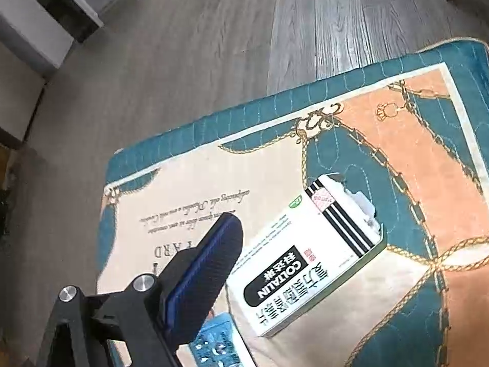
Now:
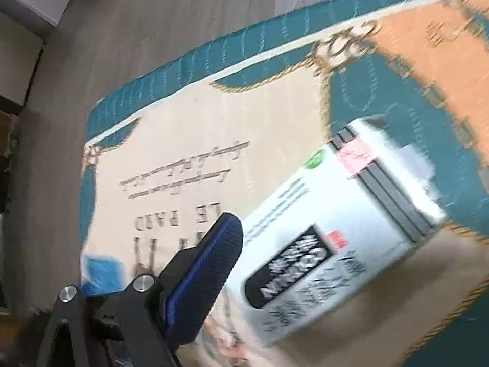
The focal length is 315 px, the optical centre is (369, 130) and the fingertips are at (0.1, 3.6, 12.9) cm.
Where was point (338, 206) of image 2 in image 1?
[310, 232]
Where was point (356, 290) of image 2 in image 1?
[322, 290]
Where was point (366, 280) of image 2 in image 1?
[328, 283]
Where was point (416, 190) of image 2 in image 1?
[363, 223]
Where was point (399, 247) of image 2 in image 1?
[351, 259]
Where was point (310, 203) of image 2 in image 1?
[292, 231]
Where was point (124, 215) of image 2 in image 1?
[144, 245]
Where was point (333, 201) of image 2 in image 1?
[307, 229]
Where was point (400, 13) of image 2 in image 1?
[358, 96]
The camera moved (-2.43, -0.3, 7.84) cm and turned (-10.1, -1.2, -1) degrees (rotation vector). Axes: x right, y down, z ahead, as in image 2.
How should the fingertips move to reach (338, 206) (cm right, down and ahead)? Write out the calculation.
Same point in image 1: (310, 232)
Lens distortion: too large to triangulate
Depth by eye: about 15.5 cm
Right of the camera = (x - centre x) * depth / focal length = (338 - 369) * 15.5 / 315 = -1.5 cm
Down from the camera = (y - centre y) * depth / focal length = (206 - 130) * 15.5 / 315 = 3.7 cm
Offset = (right, down, depth) - fingertips = (-1.5, 3.7, 15.5) - (0.1, 3.6, 12.9) = (-1.6, 0.1, 2.6) cm
Between the fingers? no
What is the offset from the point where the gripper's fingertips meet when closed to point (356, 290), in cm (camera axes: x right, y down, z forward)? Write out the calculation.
Same point in image 1: (322, 290)
Lens distortion: too large to triangulate
Depth by eye: about 14.1 cm
Right of the camera: about -0.6 cm
Down from the camera: about 7.9 cm
Offset = (right, down, depth) - fingertips = (-0.6, 7.9, 14.1) - (0.1, 3.6, 12.9) = (-0.7, 4.3, 1.2) cm
Between the fingers? no
